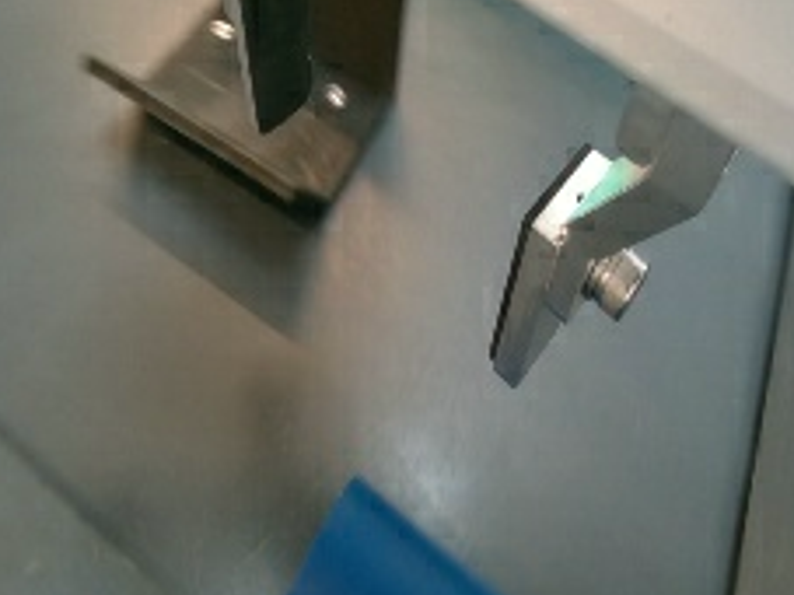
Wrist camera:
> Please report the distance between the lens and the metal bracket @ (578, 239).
10.3 centimetres
